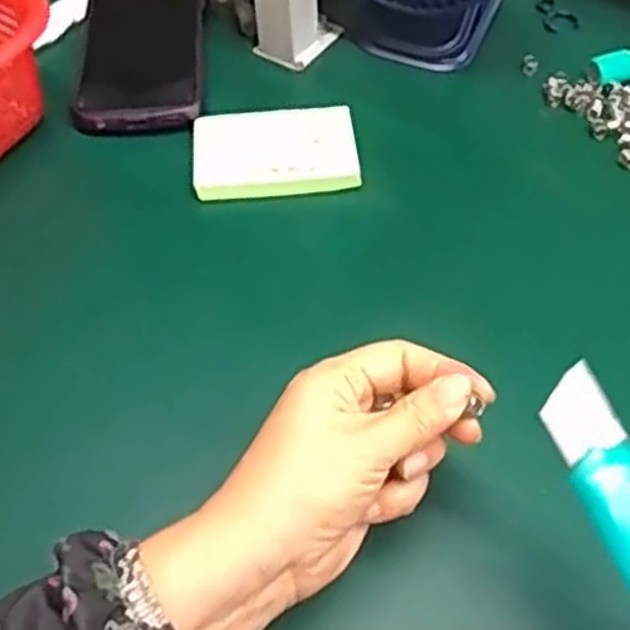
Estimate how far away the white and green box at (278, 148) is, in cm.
51.3
